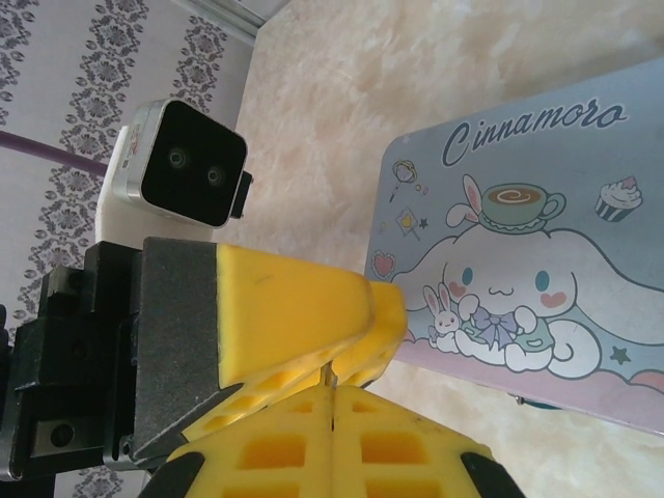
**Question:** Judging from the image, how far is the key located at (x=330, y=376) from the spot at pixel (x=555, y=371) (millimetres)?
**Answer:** 95 mm

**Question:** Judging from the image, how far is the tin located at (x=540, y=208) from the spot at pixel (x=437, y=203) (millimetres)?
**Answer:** 55 mm

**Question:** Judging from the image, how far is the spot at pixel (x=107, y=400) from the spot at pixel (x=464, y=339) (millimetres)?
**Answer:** 142 mm

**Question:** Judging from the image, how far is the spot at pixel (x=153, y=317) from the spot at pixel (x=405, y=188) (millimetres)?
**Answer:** 164 mm

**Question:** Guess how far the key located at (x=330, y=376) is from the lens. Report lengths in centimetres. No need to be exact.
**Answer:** 11 cm

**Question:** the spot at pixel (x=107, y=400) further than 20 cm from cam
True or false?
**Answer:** false

